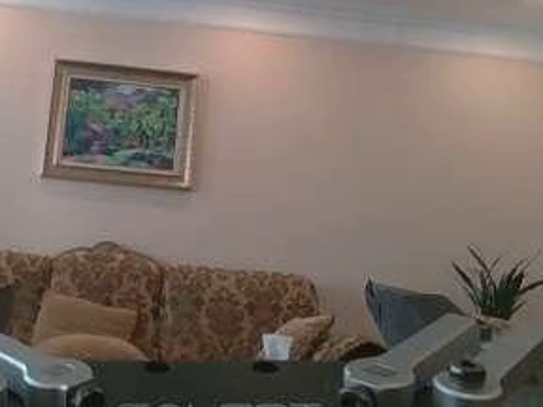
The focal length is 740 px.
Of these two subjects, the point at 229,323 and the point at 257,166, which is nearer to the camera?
the point at 229,323

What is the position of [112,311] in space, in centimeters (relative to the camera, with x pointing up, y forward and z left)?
(-50.0, 340.0, 73.8)

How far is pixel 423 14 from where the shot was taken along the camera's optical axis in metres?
4.43

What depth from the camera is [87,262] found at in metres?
3.50

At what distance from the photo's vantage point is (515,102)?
177.31 inches

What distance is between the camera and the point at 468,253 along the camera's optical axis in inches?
167.79

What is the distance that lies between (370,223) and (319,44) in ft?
3.45

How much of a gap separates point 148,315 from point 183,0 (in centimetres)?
177.6

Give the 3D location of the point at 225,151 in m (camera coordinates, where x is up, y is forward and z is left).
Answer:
(0.284, 4.019, 0.257)

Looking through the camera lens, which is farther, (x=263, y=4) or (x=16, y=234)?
(x=263, y=4)

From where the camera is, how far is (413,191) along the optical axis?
4.25 metres

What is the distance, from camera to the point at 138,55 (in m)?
3.98

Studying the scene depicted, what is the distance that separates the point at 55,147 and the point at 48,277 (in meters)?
0.74

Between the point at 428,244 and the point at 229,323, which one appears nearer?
the point at 229,323

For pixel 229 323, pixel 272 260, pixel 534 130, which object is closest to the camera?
pixel 229 323

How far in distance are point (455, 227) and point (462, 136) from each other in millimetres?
527

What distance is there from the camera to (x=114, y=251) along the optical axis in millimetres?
3615

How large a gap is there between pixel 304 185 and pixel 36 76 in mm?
1571

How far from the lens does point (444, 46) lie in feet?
14.61

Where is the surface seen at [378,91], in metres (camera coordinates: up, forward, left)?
(0.645, 4.298, -0.594)

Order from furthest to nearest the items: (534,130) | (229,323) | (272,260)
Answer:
1. (534,130)
2. (272,260)
3. (229,323)

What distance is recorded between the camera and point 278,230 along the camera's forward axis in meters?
4.02

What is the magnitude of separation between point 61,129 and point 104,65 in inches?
16.88
